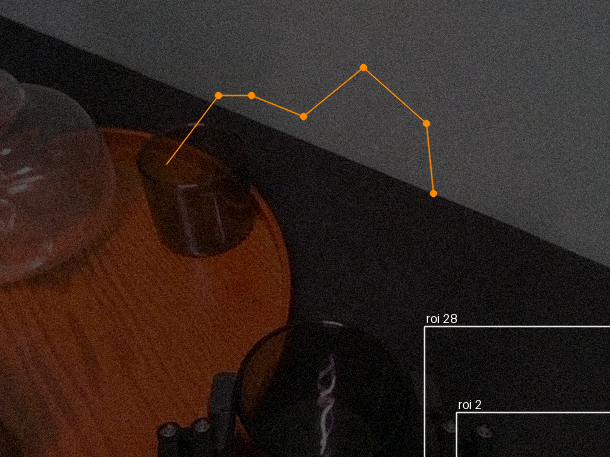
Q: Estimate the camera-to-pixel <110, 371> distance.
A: 24.2 cm
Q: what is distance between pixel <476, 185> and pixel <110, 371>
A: 26.6 cm
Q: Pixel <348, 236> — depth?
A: 32.4 cm
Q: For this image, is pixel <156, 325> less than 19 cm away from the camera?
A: No
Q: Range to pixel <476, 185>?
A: 34.2 cm
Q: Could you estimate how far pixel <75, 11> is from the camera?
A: 53.6 cm
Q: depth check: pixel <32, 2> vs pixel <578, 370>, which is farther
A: Pixel <32, 2>
